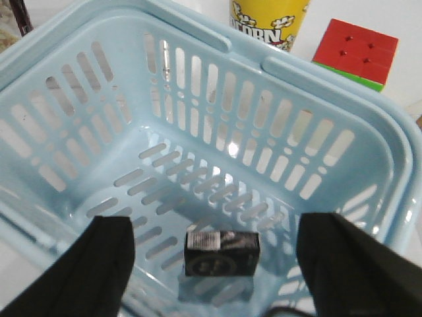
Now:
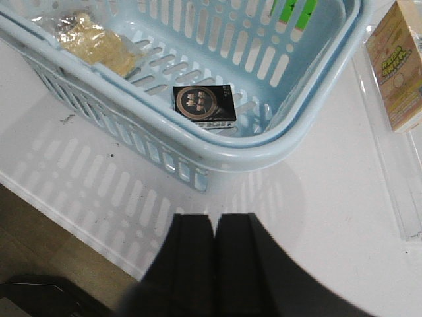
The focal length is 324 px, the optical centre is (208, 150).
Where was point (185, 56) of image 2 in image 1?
[204, 160]
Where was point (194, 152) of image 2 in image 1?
out of view
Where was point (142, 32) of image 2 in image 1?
[158, 135]
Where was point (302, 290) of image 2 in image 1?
on the gripper
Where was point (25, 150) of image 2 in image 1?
hidden
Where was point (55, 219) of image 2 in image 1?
out of view
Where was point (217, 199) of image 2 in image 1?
out of view
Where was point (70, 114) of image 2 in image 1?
hidden
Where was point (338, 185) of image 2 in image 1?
out of view
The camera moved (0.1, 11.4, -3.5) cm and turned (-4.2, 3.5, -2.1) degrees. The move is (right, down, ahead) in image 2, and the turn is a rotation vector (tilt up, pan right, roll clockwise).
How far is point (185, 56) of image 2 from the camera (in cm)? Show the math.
Same point in image 1: (204, 160)
Lens distortion: small
Corrected for the turn = (204, 160) rotated by (4.2, -3.5, 2.1) degrees = (184, 136)
Shift in y = 136 - 56 = 80 px
Pixels from centre = 136 - 150 = -14 px
Depth = (focal length * move down - pixels from centre * move ahead) / shift = (324 * 11.4 - (-14) * (-3.5)) / 80 = (3693.6 - 49) / 80 = 3644.6 / 80 = 45.6 cm
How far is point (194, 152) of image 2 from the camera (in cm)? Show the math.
Same point in image 1: out of view, so can't triangulate
Depth by eye ≈ 20.0 cm
